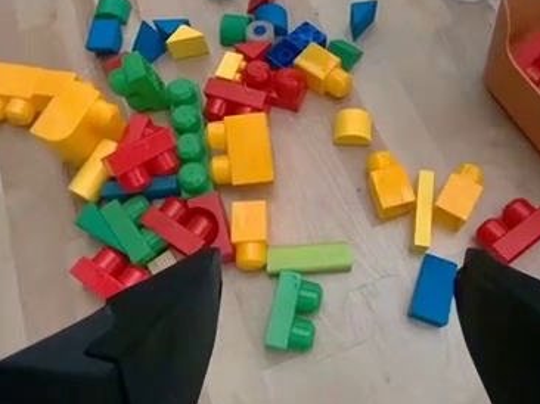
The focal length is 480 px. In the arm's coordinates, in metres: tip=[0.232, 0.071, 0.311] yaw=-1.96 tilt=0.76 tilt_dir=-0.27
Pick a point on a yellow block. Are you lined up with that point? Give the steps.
Yellow block: at (238, 134)
Spot straight below the gripper: (354, 348)
Gap right in the image ≈ -0.100 m
Gap up in the image ≈ 0.188 m
Image right, in the arm's axes = (cos(yaw), sin(yaw)) = (cos(-1.96), sin(-1.96)) = (-0.379, -0.925)
Image up, in the arm's axes = (-sin(yaw), cos(yaw)) = (0.925, -0.379)
Move = gap right × image right + gap up × image up = -0.100 × (-0.379, -0.925) + 0.188 × (0.925, -0.379) = (0.212, 0.021) m
Goal = tip + move = (0.232, 0.071) + (0.212, 0.021) = (0.444, 0.092) m
Length of the move = √(0.212² + 0.021²) = 0.213 m
Lined up (within 0.02 m)? 0.213 ≥ 0.02, so no
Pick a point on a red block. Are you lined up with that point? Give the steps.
Red block: at (509, 233)
Spot straight below the gripper: (354, 348)
Gap right in the image ≈ 0.137 m
Gap up in the image ≈ 0.091 m
Image right, in the arm's axes = (cos(yaw), sin(yaw)) = (cos(-1.96), sin(-1.96)) = (-0.379, -0.925)
Image up, in the arm's axes = (-sin(yaw), cos(yaw)) = (0.925, -0.379)
Move = gap right × image right + gap up × image up = 0.137 × (-0.379, -0.925) + 0.091 × (0.925, -0.379) = (0.032, -0.161) m
Goal = tip + move = (0.232, 0.071) + (0.032, -0.161) = (0.264, -0.090) m
Length of the move = √(0.032² + (-0.161)²) = 0.164 m
Lined up (within 0.02 m)? 0.164 ≥ 0.02, so no
